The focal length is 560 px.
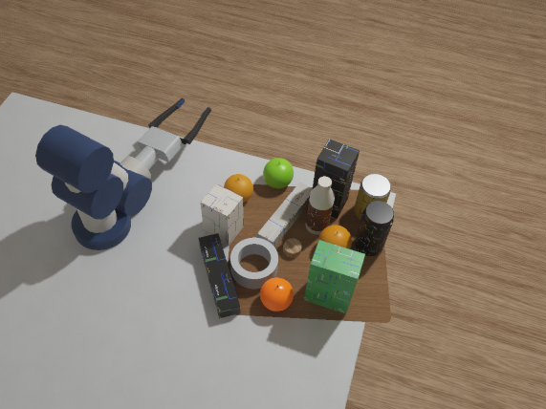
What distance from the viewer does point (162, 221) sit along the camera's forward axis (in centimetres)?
139.7

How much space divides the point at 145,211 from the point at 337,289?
1.738 feet

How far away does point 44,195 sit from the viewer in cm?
142.9

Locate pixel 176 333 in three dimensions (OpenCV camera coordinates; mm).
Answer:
(-211, 281, 1226)

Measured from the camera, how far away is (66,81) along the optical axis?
2.719 m

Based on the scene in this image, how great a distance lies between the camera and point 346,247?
1.309 metres

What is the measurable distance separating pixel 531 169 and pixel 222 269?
177.3 cm

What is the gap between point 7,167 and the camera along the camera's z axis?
1.477 m

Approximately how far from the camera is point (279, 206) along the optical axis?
1389 mm

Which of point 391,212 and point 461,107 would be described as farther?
point 461,107

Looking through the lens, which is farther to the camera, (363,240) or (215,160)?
(215,160)

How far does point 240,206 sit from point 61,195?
1.296ft

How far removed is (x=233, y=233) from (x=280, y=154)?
1.189 meters

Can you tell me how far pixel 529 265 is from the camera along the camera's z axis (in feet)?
7.253

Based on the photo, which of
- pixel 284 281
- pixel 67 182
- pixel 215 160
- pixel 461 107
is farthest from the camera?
pixel 461 107

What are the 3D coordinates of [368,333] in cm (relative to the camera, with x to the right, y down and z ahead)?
(34.2, 46.4, 201.6)

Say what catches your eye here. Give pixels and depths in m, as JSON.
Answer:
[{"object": "box", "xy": [333, 276], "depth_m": 1.159}]

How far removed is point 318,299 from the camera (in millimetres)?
1257
